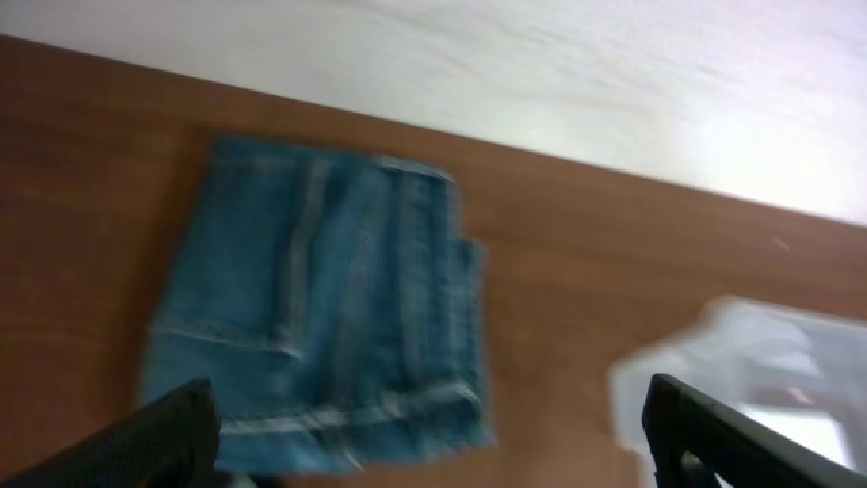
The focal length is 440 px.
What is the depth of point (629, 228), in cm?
46.8
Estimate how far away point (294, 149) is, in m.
0.345
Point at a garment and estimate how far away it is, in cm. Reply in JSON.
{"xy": [317, 312], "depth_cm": 29.2}
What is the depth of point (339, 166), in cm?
34.2
